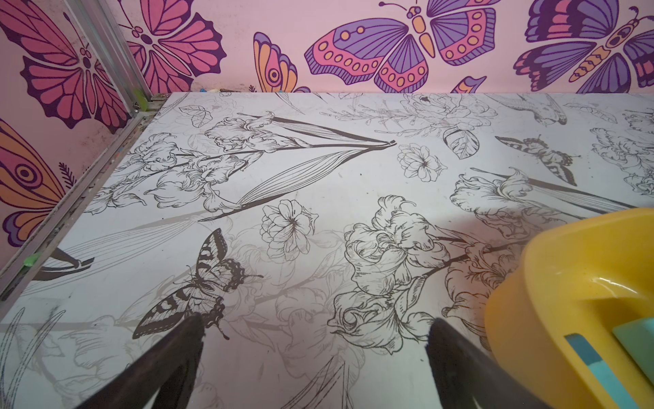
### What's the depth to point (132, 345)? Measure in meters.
around 0.162 m

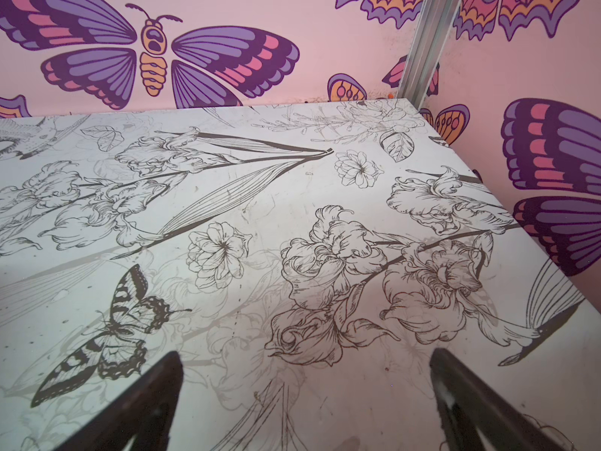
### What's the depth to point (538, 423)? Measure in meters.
around 0.151 m

